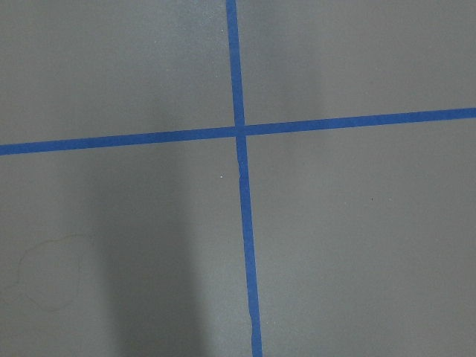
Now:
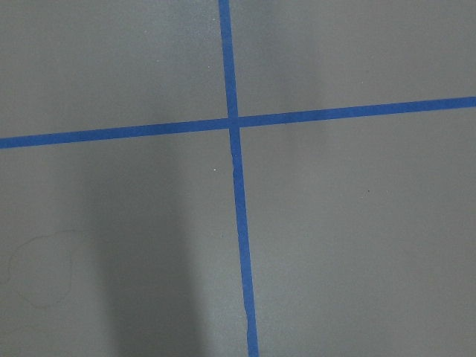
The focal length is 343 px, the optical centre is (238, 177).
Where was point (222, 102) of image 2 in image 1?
[229, 110]
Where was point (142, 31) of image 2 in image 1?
[152, 41]
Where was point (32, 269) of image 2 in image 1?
[41, 273]
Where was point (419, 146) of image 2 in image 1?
[421, 155]
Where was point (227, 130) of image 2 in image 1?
[233, 138]
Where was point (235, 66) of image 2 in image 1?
[242, 76]
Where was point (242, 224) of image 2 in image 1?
[247, 231]
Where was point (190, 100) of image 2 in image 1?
[198, 109]
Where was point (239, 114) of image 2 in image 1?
[246, 123]
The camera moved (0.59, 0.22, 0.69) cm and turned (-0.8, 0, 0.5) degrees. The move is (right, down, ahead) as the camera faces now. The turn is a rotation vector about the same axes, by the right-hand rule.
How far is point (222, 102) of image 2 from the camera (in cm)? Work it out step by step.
Same point in image 1: (229, 110)
Lens distortion: small
Without the rotation = (229, 110) rotated by (0.8, 0, -0.5) degrees = (228, 105)
Shift in x = 228 - 222 = 6 px, too small to triangulate
Depth by eye ≈ 32.1 cm
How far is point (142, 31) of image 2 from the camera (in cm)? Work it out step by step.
Same point in image 1: (152, 41)
Lens distortion: small
Without the rotation = (152, 41) rotated by (0.8, 0, -0.5) degrees = (150, 36)
Shift in x = 150 - 142 = 8 px, too small to triangulate
Depth by eye ≈ 31.8 cm
